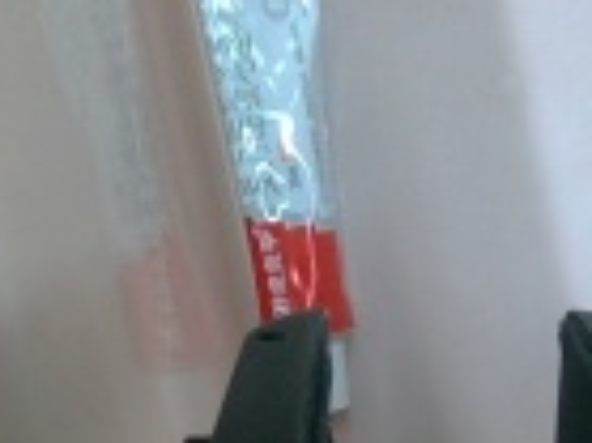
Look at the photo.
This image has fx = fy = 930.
(1) Camera distance of pixel <449, 338>, in cm? Format: JSON
Solution: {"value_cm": 22.5}
(2) what depth is pixel <385, 325> at
Report lengths in cm. Format: JSON
Solution: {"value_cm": 22.9}
(3) Tell me the distance from the viewpoint to pixel <589, 14>. Report lengths in cm. Format: JSON
Solution: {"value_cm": 21.9}
(4) how far is pixel <521, 338> from pixel <359, 236> in real life
Report lengths in cm. Format: JSON
Solution: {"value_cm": 4.7}
(5) For the log: distance between pixel <244, 36> and pixel <385, 325>, in cm? Format: JSON
Solution: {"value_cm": 7.7}
